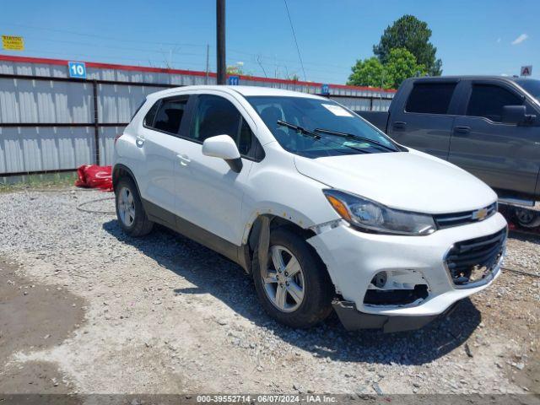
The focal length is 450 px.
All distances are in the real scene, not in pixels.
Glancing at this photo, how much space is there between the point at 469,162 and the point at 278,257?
398cm

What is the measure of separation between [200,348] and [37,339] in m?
1.22

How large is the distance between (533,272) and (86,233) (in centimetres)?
528

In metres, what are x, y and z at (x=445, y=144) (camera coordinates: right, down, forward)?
(2.51, -0.83, 6.38)

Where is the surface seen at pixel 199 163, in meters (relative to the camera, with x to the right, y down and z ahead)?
(-0.65, -0.36, 4.10)

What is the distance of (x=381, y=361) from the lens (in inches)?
122

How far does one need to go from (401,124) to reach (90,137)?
724 centimetres

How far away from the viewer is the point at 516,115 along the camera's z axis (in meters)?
5.57

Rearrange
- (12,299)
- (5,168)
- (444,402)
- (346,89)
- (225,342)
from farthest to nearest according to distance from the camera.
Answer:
1. (346,89)
2. (5,168)
3. (12,299)
4. (225,342)
5. (444,402)

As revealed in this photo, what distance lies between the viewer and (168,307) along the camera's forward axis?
380cm

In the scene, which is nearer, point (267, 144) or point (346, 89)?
point (267, 144)

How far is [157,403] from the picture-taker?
2650 millimetres

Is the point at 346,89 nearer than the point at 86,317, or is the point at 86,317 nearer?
the point at 86,317

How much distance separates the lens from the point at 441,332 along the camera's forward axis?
3496mm

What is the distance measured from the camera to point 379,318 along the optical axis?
2928 mm

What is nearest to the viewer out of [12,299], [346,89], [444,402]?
[444,402]

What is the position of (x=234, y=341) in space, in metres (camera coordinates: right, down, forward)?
(-0.27, 1.03, 3.31)

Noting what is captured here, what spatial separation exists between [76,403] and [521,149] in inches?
223

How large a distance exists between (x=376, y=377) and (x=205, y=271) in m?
2.20

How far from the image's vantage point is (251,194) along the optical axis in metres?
3.52

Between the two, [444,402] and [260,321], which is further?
[260,321]

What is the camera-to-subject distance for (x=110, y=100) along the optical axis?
34.8 feet

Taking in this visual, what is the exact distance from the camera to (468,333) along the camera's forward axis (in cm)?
351
